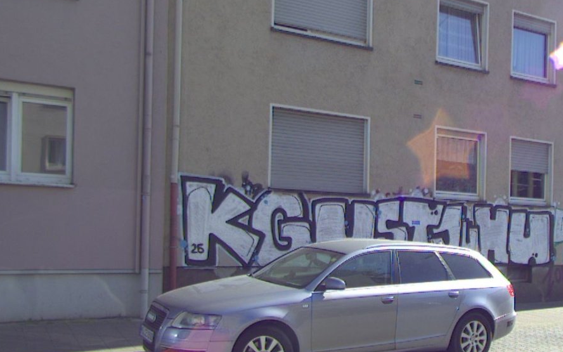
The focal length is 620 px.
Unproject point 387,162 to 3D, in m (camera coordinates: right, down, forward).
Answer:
(2.14, -0.26, 12.37)

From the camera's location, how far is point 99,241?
1004 cm

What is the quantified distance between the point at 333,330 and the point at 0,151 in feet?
19.4

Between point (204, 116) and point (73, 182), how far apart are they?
2354 mm

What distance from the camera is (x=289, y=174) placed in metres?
11.6

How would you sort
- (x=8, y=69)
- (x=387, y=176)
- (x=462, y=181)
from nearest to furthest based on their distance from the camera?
(x=8, y=69), (x=387, y=176), (x=462, y=181)

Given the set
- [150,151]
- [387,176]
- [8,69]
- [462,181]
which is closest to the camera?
[8,69]

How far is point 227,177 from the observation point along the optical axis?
36.0 ft

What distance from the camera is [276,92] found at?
37.7 feet

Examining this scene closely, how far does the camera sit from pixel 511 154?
13.9m

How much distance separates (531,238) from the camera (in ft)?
45.8

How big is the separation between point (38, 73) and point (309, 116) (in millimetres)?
4577

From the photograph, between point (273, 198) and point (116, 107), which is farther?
point (273, 198)

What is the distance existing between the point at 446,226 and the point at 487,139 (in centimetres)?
217

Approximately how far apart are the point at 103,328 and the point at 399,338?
4.22m

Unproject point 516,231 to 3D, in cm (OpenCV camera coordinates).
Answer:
(537, 121, 1374)

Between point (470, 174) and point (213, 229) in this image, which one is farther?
point (470, 174)

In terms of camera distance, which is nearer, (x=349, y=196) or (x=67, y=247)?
(x=67, y=247)

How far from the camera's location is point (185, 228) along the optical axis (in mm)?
10650

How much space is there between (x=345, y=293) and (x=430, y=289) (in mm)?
1195

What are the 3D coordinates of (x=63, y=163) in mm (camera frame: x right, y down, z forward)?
(-3333, -151, 10170)

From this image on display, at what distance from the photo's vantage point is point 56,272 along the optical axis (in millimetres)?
9796

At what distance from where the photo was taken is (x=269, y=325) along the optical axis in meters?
6.40
